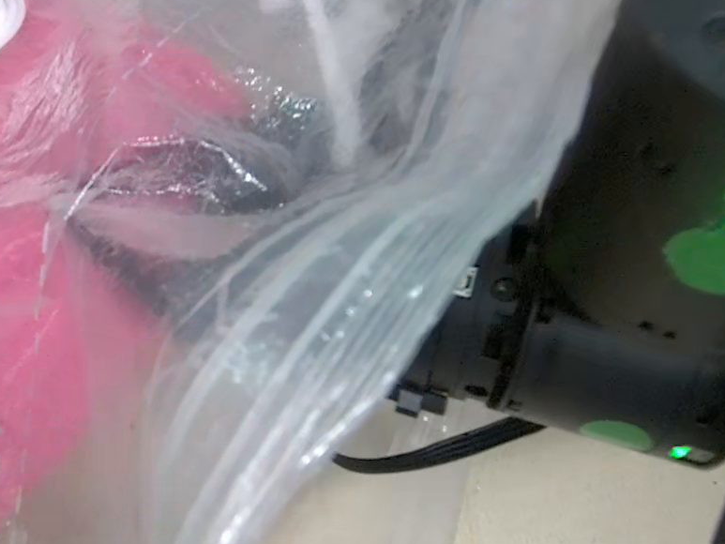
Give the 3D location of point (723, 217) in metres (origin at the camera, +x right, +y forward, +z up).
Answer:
(0.050, 0.115, 0.007)

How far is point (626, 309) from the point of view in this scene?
144mm

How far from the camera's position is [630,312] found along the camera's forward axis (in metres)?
0.145

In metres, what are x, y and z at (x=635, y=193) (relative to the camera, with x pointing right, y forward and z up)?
(0.042, 0.125, 0.012)

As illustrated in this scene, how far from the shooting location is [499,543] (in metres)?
0.297

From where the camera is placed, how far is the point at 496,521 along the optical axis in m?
0.301

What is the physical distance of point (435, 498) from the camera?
29.8 centimetres

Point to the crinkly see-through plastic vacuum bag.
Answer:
(304, 299)

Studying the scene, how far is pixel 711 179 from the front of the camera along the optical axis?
0.113 metres

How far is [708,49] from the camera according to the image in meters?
0.109

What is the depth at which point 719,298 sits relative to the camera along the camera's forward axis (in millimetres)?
127
